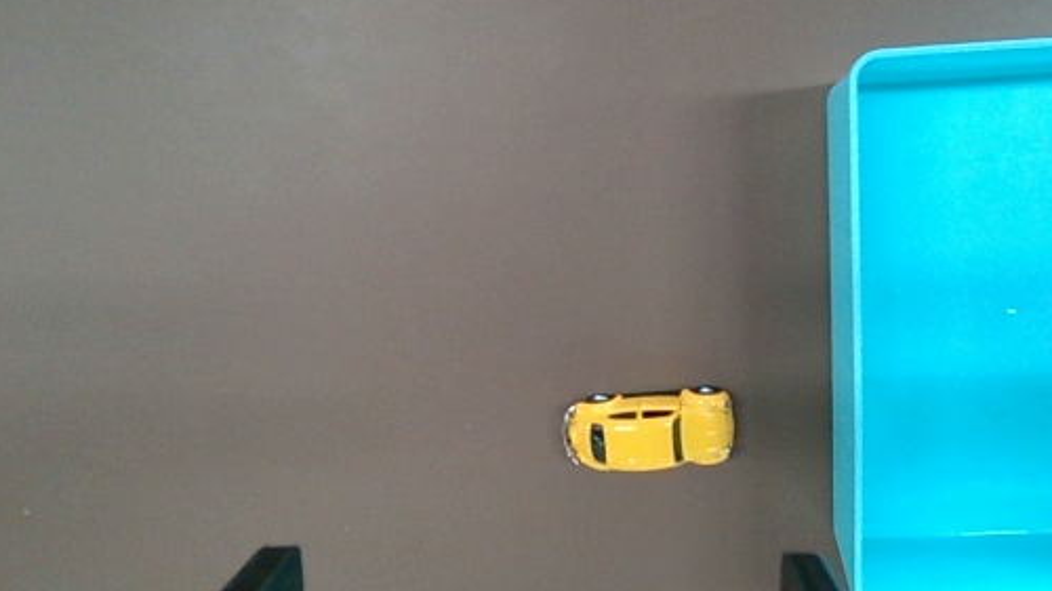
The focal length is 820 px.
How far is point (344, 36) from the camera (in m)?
0.510
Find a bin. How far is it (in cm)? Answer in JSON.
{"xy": [844, 316], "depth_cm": 45.1}
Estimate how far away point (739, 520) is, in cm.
54.6
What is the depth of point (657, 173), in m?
0.511
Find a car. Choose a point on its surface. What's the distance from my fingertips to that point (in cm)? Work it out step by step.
Where the fingertips would meet: at (549, 571), depth ≈ 16.4 cm
Car: at (651, 432), depth ≈ 50.2 cm
Ahead = object depth - fingertip depth = 50.2 - 16.4 = 33.8 cm
Right of the fingertips ≈ 4.1 cm
Down from the fingertips ≈ 3.7 cm
Straight-line distance = sqrt(ahead^2 + right^2 + down^2) = sqrt(33.8^2 + 4.1^2 + 3.7^2) = 34.2 cm
